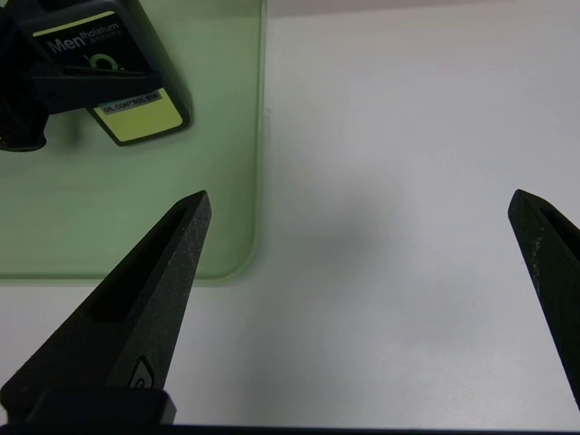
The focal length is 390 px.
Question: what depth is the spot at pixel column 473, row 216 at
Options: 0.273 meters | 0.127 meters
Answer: 0.273 meters

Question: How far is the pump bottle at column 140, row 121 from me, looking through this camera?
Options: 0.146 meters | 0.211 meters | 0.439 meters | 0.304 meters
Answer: 0.304 meters

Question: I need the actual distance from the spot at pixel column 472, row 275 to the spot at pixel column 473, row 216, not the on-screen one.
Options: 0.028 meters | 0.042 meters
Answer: 0.042 meters

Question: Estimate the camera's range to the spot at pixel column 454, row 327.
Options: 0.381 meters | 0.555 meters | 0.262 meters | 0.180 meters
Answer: 0.262 meters

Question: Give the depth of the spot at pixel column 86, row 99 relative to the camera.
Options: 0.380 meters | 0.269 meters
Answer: 0.269 meters

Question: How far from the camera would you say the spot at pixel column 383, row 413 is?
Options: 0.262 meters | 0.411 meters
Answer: 0.262 meters

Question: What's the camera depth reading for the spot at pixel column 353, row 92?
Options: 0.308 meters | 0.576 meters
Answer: 0.308 meters

